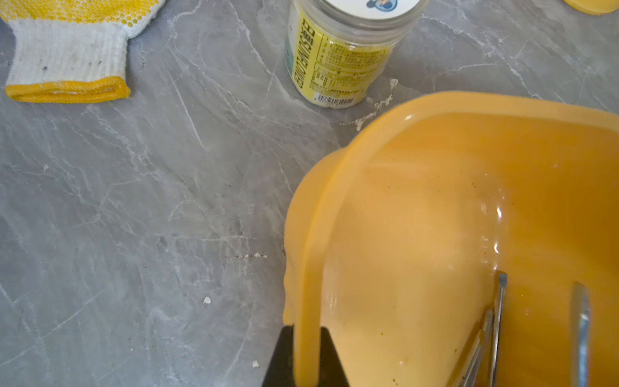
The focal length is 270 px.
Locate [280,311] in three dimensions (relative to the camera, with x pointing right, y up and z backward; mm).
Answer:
(-20, -73, -181)

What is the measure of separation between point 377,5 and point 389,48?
0.093 ft

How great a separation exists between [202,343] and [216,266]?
0.044 metres

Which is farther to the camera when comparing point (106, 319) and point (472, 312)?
point (472, 312)

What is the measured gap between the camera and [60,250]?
0.540ft

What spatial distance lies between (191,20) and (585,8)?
0.391m

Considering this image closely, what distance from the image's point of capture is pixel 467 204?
182mm

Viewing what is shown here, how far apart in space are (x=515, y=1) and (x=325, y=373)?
1.213ft

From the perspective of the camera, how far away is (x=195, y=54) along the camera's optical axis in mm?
207

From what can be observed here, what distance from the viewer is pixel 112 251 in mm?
170

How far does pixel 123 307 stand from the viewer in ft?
0.542

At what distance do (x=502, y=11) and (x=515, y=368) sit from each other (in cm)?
29.6

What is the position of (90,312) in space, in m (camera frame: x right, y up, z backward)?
(-0.133, -0.068, -0.162)

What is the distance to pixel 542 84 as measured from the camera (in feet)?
0.865

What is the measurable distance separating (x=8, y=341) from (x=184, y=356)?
0.098 metres

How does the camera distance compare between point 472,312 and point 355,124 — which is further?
point 355,124

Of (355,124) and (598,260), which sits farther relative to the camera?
(355,124)

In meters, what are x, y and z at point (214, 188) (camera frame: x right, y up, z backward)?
(-0.067, 0.004, -0.189)

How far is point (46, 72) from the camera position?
0.172 m

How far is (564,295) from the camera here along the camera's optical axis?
0.159m

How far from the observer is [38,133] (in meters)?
0.175
